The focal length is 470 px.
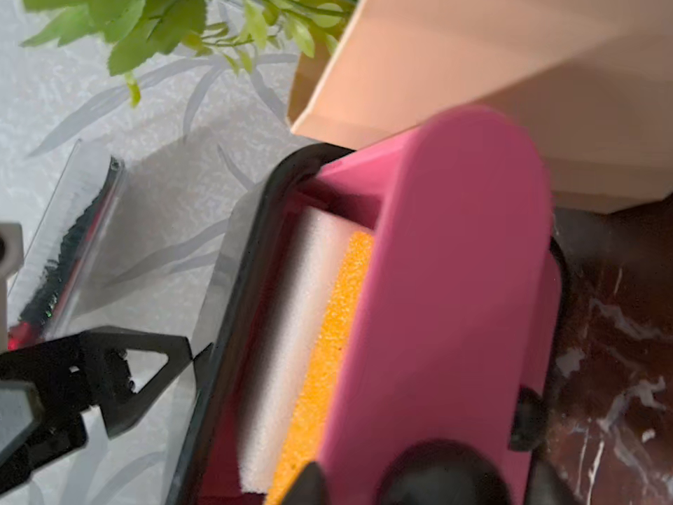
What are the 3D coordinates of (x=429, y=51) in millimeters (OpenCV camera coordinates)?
(31, -62, 148)

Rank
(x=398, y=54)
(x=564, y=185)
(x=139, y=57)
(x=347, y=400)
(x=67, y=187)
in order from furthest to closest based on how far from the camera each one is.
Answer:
(x=67, y=187), (x=139, y=57), (x=564, y=185), (x=398, y=54), (x=347, y=400)

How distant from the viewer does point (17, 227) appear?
31.2 centimetres

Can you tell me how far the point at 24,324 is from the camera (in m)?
0.663

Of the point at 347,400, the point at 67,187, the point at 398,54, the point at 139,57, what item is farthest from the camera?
the point at 67,187

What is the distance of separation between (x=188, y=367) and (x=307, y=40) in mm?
196

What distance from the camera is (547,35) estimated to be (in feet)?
0.470

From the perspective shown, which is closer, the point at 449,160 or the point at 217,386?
the point at 449,160

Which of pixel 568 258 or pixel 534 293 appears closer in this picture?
pixel 534 293

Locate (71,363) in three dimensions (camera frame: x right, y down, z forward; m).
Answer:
(-0.160, 0.062, 0.337)

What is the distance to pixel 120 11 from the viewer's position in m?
0.215

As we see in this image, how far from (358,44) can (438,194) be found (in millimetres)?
66

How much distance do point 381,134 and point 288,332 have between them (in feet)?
0.290

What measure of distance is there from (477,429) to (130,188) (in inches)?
29.56

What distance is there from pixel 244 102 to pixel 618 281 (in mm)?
687

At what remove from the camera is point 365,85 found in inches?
6.41

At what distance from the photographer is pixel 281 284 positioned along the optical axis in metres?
0.227

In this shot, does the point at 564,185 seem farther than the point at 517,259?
Yes

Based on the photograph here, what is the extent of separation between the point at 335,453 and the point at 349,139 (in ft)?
0.423

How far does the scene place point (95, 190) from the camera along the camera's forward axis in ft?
2.178

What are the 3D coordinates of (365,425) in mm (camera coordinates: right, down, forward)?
(7, 33, 101)

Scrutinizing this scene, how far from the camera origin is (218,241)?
0.800 metres

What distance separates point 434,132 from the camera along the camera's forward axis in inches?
4.19
